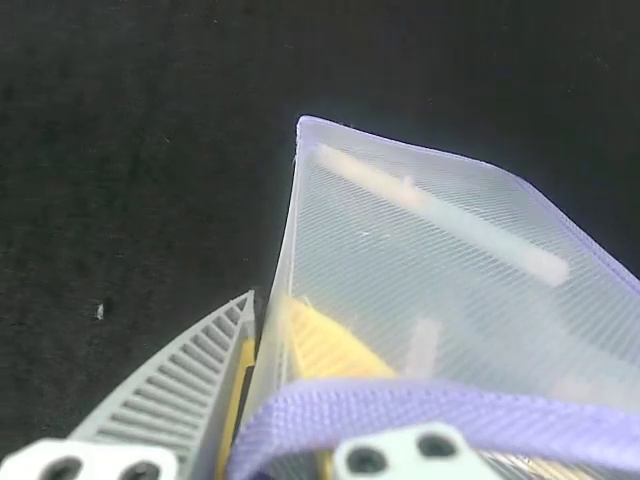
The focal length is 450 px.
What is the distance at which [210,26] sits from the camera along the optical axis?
1.041 ft

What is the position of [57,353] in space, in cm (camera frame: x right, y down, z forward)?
(-17.9, 7.8, 31.0)

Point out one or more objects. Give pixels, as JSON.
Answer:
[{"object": "pouch", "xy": [430, 251]}]

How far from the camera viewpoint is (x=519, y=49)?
33.5 centimetres

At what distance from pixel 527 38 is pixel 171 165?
0.903ft

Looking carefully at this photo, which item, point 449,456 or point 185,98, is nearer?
point 449,456

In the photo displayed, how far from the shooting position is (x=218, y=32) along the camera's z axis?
0.318 m

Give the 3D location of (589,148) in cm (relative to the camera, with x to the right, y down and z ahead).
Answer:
(20.1, -6.8, 33.7)

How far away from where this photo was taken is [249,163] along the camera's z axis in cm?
31.6

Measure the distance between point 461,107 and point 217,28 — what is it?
18.2 centimetres

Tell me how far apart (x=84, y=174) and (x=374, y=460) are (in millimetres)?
302

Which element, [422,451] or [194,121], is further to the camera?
[194,121]

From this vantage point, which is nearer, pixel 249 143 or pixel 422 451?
pixel 422 451

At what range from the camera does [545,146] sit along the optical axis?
33.5 centimetres

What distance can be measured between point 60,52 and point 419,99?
9.86 inches

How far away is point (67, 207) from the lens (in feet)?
1.014

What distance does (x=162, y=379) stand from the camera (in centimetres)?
9.9

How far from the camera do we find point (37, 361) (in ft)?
1.013
